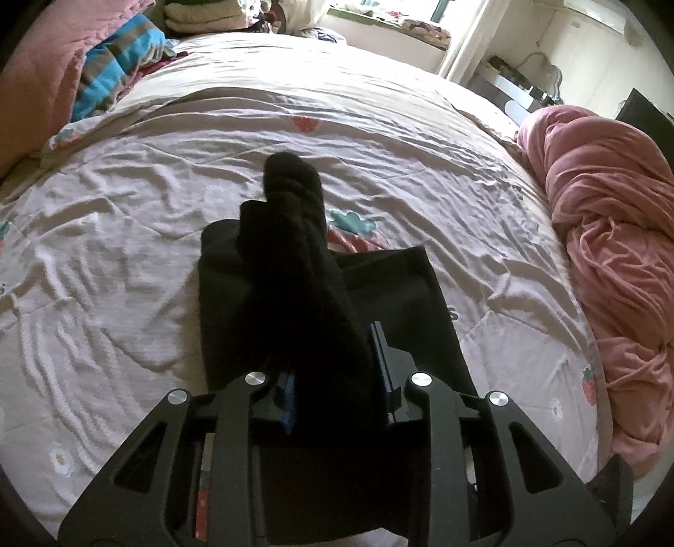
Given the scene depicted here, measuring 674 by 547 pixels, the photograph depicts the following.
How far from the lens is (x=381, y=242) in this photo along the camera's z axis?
297 mm

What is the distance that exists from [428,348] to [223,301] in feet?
0.585

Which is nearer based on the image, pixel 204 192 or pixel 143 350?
pixel 143 350

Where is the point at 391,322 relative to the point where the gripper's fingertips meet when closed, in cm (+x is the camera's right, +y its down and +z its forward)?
(4.9, 1.3, 9.3)

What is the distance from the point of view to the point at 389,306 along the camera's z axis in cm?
23.3

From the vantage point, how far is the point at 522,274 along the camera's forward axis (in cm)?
33.5

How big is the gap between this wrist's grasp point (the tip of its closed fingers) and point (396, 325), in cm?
10.8

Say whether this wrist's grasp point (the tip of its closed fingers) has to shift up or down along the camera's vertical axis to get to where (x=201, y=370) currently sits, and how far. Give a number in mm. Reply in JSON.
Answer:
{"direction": "down", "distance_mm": 48}

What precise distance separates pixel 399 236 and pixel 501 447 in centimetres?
28.0

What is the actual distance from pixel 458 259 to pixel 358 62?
954mm

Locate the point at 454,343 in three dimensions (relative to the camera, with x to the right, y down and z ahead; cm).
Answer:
(11.2, 7.1, 22.1)

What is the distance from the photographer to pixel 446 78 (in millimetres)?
1907

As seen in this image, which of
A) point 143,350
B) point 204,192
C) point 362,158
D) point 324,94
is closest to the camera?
point 143,350

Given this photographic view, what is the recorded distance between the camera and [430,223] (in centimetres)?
32.4

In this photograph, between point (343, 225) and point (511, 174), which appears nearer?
point (343, 225)

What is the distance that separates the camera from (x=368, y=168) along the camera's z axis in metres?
0.359

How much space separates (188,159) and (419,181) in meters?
0.341

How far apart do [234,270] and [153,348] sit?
10.2cm

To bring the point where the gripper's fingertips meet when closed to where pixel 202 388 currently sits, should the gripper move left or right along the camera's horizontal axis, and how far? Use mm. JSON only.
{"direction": "left", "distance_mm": 107}

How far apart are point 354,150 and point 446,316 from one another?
280mm

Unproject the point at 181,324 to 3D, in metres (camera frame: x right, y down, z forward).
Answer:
(-0.134, 0.048, 0.192)

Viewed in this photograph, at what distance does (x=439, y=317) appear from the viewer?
234 mm

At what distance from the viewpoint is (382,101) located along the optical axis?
57.1 cm

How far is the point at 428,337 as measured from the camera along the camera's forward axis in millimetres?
221

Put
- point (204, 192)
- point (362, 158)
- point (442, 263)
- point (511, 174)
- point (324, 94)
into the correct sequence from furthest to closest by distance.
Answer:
point (511, 174) > point (324, 94) > point (362, 158) > point (442, 263) > point (204, 192)

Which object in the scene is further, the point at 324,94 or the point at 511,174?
the point at 511,174

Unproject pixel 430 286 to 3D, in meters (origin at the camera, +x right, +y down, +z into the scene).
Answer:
(0.095, 0.018, 0.252)
